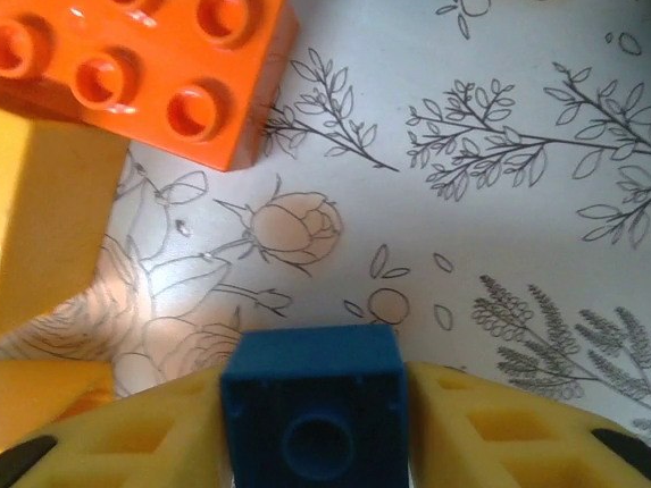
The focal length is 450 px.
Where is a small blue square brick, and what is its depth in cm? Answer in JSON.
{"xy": [313, 386], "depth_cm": 7.6}
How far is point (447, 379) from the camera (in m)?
0.081
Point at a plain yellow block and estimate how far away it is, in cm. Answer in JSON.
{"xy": [17, 227], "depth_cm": 7.0}
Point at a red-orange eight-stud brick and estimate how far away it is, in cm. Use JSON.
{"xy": [119, 51], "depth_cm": 7.3}
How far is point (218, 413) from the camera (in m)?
0.075
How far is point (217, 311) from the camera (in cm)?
10.0
